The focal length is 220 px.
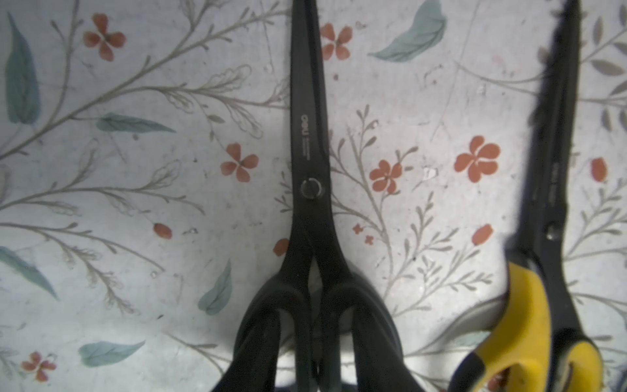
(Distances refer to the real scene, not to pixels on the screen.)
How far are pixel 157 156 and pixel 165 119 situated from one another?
0.046 feet

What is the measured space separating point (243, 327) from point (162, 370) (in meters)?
0.052

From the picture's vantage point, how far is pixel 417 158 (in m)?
0.085

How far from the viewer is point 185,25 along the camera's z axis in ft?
0.254

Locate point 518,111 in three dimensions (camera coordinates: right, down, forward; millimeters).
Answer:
(76, -29, 81)

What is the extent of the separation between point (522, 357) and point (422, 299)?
4.0cm

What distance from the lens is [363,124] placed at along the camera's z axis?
0.271ft

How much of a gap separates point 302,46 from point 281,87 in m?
0.015

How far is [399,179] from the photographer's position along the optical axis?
0.086 meters

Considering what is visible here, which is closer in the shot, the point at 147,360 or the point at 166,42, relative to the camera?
the point at 166,42

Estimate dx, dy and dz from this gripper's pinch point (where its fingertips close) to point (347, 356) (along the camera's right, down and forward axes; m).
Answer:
(0.016, 0.018, 0.004)

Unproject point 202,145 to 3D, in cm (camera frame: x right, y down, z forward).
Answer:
(-4.3, -1.8, 8.4)

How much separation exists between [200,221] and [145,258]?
0.096 feet

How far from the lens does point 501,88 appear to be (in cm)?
8.0

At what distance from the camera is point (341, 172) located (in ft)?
0.281

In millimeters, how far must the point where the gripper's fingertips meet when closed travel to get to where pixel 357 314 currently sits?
20

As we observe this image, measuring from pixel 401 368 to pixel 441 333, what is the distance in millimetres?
48

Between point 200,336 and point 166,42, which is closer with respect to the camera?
point 166,42

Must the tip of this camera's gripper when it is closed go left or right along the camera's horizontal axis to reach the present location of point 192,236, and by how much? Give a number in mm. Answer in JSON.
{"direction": "left", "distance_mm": 50}

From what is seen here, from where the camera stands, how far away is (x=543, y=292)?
83 millimetres

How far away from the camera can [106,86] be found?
3.19 inches

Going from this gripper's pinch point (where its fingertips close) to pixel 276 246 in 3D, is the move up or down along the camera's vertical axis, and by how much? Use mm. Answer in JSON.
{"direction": "up", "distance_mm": 31}

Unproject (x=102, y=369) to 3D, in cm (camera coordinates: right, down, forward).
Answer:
(-9.8, 7.5, 10.2)

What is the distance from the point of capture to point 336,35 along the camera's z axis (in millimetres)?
78
